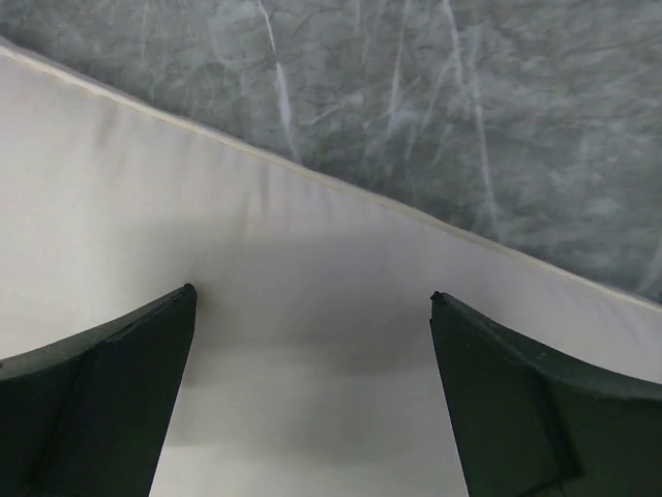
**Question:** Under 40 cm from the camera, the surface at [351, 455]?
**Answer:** Yes.

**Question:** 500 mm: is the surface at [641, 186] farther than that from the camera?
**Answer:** No.

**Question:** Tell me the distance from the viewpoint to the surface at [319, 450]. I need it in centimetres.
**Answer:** The camera is 16.0 cm from the surface at [319, 450].

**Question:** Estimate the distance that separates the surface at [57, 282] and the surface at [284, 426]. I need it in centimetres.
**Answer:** Close to 10.1 cm.

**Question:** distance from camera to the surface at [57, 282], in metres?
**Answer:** Roughly 0.146 m.

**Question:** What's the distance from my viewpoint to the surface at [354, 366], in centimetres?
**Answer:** The surface at [354, 366] sits about 16.8 cm away.

